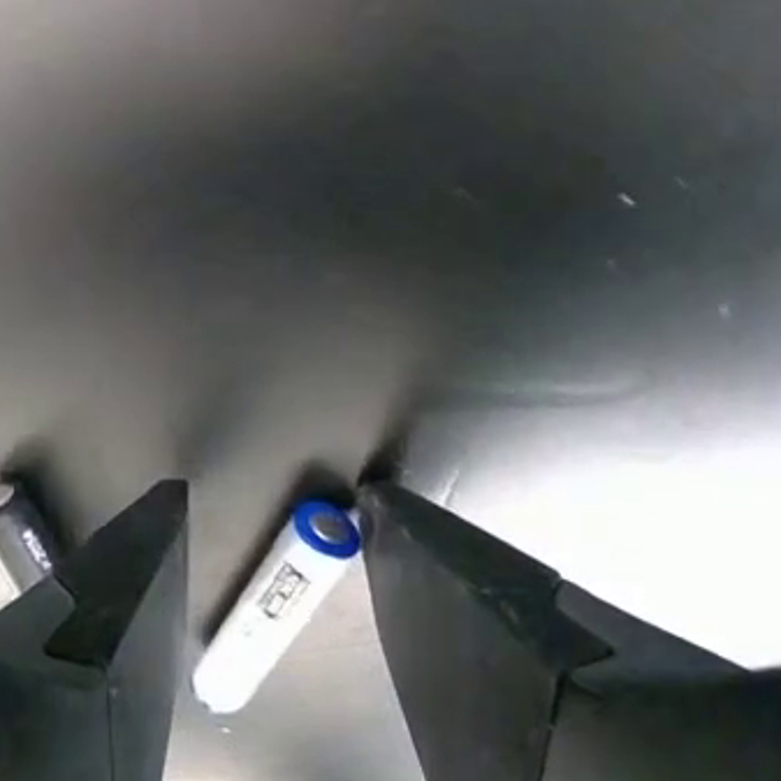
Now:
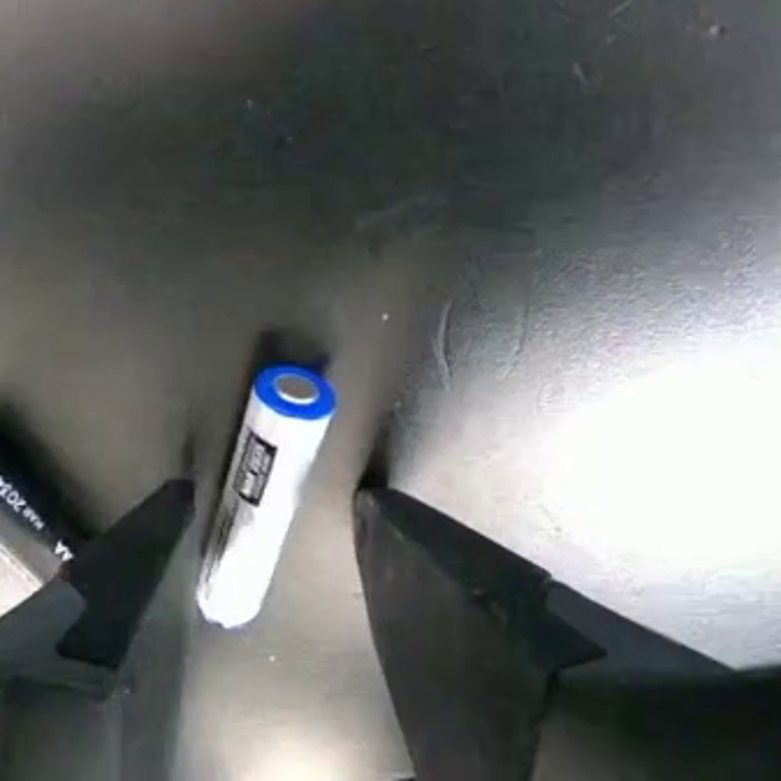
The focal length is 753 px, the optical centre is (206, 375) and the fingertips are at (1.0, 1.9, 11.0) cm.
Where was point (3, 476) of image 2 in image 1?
[33, 529]
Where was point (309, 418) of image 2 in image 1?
[336, 557]
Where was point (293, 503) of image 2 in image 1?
[303, 622]
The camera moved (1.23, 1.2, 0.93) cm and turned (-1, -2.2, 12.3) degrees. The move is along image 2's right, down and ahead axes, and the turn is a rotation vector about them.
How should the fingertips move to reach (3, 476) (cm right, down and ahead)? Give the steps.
Match in image 1: (33, 529)
Lens distortion: small
With the camera's turn undone = (33, 529) rotated by (1, 2.2, -12.3) degrees = (98, 544)
Shift in x = 98 − 3 = 95 px
Pixels from centre = 98 − 206 = -108 px
Depth = (focal length × move right − pixels from centre × move ahead) / shift = (753 × 1.23 − (-108) × 0.93) / 95 = (926.19 − (-100.44)) / 95 = 1026.63 / 95 = 10.8 cm
Right of the camera = (x − centre x) × depth / focal length = (3 − 206) × 10.8 / 753 = -2.9 cm
Down from the camera = (y − centre y) × depth / focal length = (476 − 375) × 10.8 / 753 = 1.4 cm
Offset = (right, down, depth) − fingertips = (-2.9, 1.4, 10.8) − (1.0, 1.9, 11.0) = (-3.9, -0.5, -0.2) cm
Would closing now pinch that exact spot? maybe
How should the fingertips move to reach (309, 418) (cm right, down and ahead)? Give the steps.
Match in image 1: (336, 557)
Lens distortion: small
With the camera's turn undone = (336, 557) rotated by (1, 2.2, -12.3) degrees = (400, 510)
Shift in y = 510 − 418 = 92 px
Pixels from centre = 510 − 375 = 135 px
Depth = (focal length × move down − pixels from centre × move ahead) / shift = (753 × 1.2 − 135 × 0.93) / 92 = (903.6 − 125.55) / 92 = 778.05 / 92 = 8.5 cm
Right of the camera = (x − centre x) × depth / focal length = (309 − 206) × 8.5 / 753 = 1.2 cm
Down from the camera = (y − centre y) × depth / focal length = (418 − 375) × 8.5 / 753 = 0.5 cm
Offset = (right, down, depth) − fingertips = (1.2, 0.5, 8.5) − (1.0, 1.9, 11.0) = (0.2, -1.4, -2.5) cm
Would closing now pinch that exact spot? no
